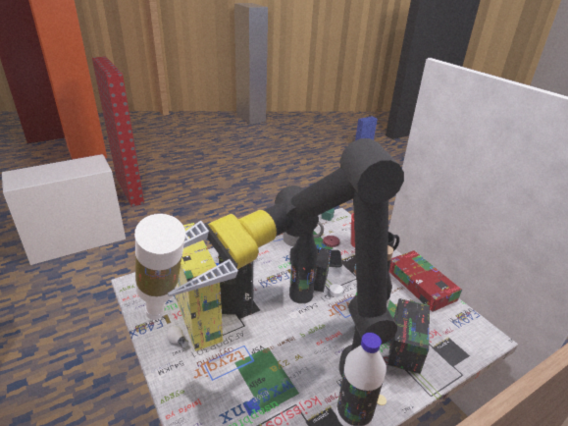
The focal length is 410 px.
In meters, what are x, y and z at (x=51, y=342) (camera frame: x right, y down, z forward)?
(-0.953, 0.529, 1.678)

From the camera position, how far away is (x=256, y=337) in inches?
35.37

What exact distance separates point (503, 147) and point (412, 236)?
0.484m

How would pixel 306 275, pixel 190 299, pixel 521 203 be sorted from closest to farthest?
1. pixel 190 299
2. pixel 306 275
3. pixel 521 203

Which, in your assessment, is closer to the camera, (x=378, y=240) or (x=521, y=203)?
(x=378, y=240)

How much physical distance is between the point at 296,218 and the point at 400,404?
0.413 metres

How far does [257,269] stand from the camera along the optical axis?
108.6 centimetres

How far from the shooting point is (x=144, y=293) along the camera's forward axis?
57.8 centimetres

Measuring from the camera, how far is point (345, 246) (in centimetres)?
118.4

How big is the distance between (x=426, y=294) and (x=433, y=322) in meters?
0.066

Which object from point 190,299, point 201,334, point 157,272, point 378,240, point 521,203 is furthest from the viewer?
point 521,203

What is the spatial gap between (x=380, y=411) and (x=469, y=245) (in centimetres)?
71.0

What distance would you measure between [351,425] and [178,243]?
0.475m

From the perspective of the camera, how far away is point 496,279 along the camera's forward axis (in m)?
1.229

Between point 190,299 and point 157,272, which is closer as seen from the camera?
point 157,272

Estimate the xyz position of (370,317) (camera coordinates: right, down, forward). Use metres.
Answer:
(0.151, 0.183, 0.715)

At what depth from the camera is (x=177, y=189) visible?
2743mm

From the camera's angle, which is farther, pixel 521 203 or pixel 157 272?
pixel 521 203

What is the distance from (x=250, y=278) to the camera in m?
0.887

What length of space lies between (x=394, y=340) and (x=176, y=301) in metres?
0.507

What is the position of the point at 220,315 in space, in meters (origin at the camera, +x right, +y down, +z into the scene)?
(-0.131, 0.210, 0.838)

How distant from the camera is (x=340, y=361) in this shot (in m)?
0.817

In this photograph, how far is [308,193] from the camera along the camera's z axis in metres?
0.668
